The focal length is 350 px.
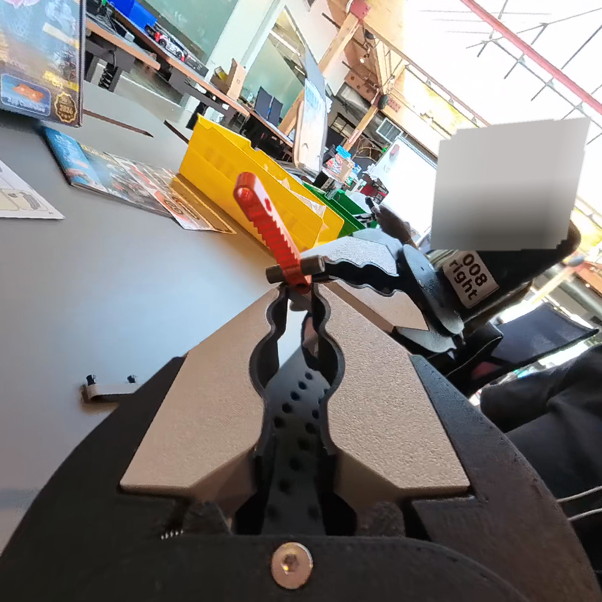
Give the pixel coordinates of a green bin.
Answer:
[341,206]

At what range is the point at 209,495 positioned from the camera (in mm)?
63

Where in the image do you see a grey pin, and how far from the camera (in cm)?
(275, 275), 14.8 cm

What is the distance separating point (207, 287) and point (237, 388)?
31.8 cm

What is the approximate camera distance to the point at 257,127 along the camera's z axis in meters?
4.683

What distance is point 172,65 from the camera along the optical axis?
2.240 m

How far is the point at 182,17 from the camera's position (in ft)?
16.511

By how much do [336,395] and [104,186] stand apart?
0.432 m

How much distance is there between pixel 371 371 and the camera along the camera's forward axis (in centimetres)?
8.9

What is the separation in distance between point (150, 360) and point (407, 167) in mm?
4129

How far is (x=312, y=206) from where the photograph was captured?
70.8 cm

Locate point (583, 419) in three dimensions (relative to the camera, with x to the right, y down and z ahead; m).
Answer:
(0.213, 0.090, 0.259)

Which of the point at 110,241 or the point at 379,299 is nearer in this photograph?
the point at 379,299

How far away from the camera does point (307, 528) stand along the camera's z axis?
0.196 meters

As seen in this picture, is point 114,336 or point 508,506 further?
point 114,336

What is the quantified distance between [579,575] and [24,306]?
0.277 metres

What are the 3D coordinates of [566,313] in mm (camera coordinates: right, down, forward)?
(1002, 51, 1314)

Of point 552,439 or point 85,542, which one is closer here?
point 85,542

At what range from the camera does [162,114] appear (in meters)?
4.454

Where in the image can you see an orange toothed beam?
[266, 226]

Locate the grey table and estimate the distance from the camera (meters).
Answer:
(19, 310), 0.218 meters
